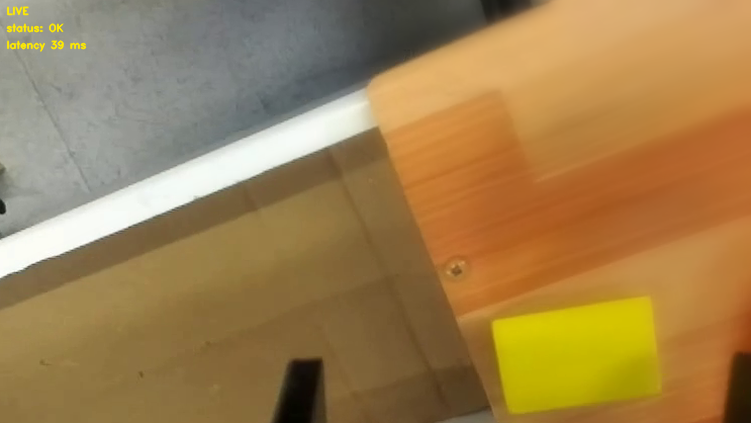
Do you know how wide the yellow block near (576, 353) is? 0.032 m
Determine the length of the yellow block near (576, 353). 0.048 m
